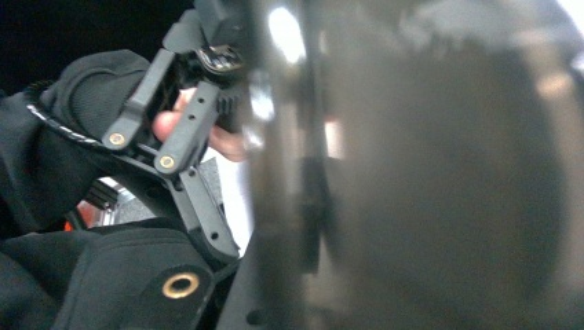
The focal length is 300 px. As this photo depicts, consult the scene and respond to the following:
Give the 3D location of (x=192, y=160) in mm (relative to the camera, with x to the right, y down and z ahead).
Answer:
(-44, -2, 134)

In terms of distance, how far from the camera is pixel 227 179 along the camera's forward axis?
308 mm

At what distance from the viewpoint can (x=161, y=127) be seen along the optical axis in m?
0.139

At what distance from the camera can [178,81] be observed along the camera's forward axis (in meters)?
0.151

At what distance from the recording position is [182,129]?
0.433 feet

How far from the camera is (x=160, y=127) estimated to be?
0.139 meters

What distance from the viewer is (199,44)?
0.141 meters

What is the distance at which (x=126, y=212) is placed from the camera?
55.00 inches

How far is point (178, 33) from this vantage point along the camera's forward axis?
0.147 m

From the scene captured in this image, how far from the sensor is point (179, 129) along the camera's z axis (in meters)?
0.132
